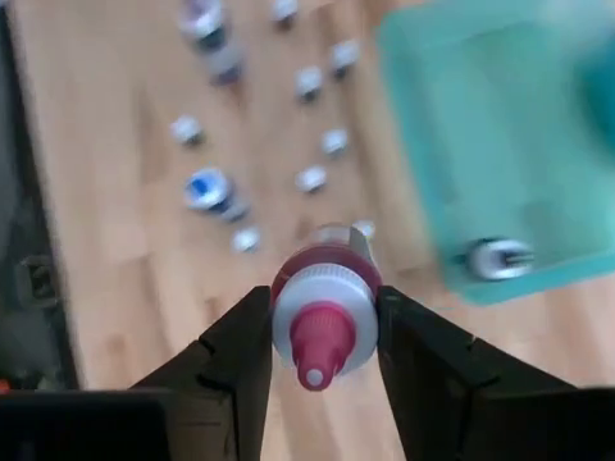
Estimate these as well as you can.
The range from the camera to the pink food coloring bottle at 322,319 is 9.8 cm.
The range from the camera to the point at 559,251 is 39.5 cm.
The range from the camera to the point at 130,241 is 40.7 cm.
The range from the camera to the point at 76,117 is 42.2 cm.
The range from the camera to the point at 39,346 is 115.3 cm.
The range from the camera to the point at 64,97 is 42.5 cm.
